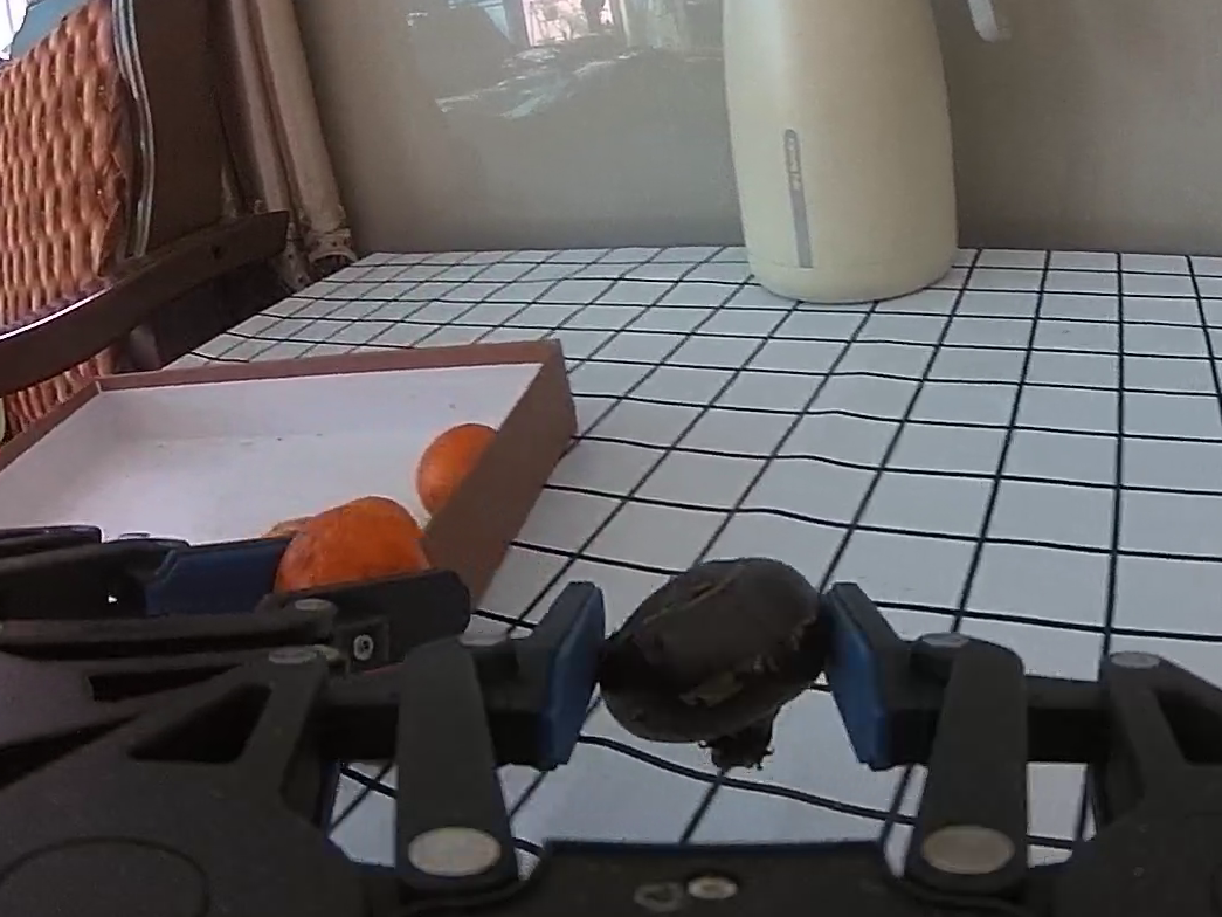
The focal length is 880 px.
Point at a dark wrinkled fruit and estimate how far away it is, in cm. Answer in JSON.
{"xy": [725, 645], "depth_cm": 12.5}
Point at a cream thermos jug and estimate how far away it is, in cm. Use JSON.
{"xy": [829, 32], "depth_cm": 43.9}
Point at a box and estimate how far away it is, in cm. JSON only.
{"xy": [225, 449], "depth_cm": 43.7}
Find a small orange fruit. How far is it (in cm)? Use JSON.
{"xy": [361, 539], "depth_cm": 18.4}
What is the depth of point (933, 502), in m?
0.318
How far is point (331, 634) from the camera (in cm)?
14.4
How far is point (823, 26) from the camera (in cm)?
43.9
